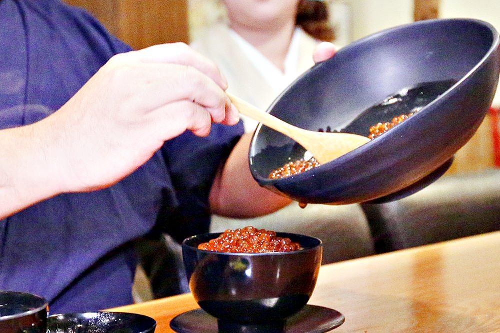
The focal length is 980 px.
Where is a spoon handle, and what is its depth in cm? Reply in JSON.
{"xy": [263, 116], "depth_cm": 87.7}
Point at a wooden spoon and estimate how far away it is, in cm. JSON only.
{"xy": [305, 137], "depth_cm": 89.2}
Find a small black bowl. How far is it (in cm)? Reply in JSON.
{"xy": [252, 281], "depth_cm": 76.0}
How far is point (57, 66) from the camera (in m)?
1.02
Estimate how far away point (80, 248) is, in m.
0.99
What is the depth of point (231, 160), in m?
1.12
